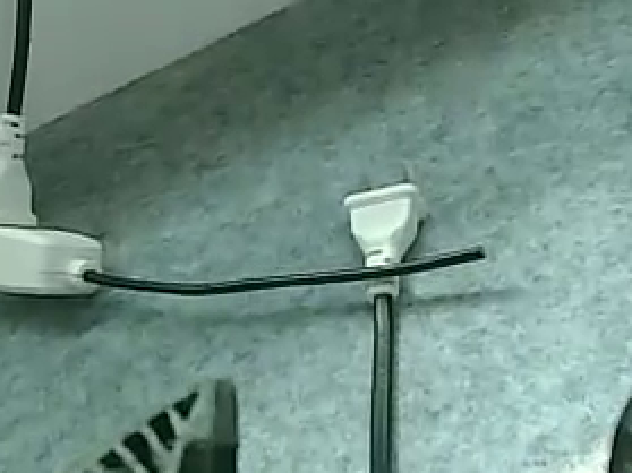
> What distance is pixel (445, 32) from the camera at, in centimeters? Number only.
38.8
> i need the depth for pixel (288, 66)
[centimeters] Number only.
41.0
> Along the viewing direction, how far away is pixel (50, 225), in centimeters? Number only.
38.3
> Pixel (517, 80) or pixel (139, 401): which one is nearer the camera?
pixel (139, 401)
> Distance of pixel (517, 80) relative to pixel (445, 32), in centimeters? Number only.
5.1
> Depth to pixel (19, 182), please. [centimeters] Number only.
34.9
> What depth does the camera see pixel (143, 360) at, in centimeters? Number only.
30.7
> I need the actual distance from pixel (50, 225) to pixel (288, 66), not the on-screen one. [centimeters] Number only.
11.3
